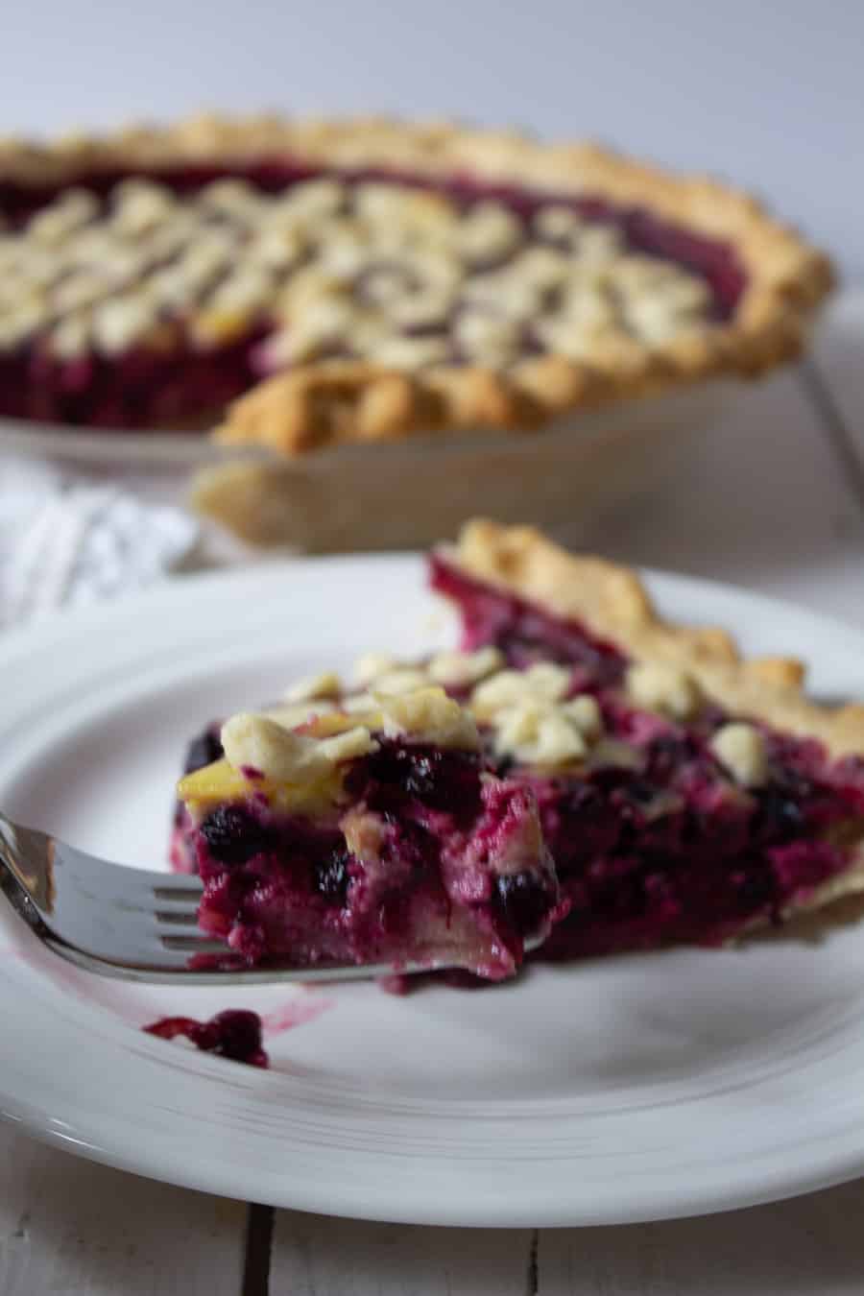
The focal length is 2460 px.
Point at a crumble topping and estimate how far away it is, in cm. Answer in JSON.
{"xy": [663, 689], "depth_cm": 45.4}
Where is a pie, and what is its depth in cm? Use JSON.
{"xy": [363, 837], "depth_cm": 36.8}
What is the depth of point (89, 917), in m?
0.373
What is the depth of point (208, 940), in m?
0.376
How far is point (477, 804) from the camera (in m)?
0.373
